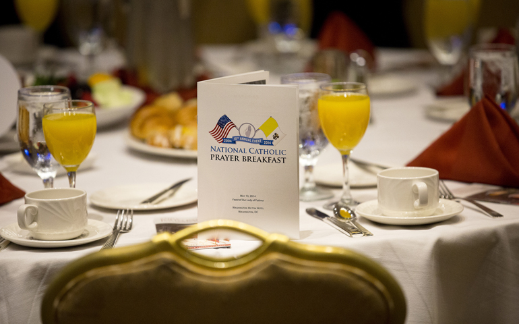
> Before I do anything, I need to know how wide the white program booklet is.
about 13.3 cm
> Identify whichever of the white coffee cup at (54,213) and the dinner plate at (143,193) lies farther from the camera.
the dinner plate
> The white coffee cup at (54,213): how wide?
about 8.9 cm
> What would a ruler say the dinner plate at (143,193) is, lengthwise?
about 16.9 cm
> Is it the white program booklet or the drinking glass at (309,129) that's closer to the camera?
the white program booklet
> From the image, estimate how long the white saucer at (437,215) really is.
about 14.5 cm
> i need the depth for the white saucer at (437,215)
about 111.3 cm
> Please tell me how long the drinking glass at (309,129) is.
about 19.8 cm
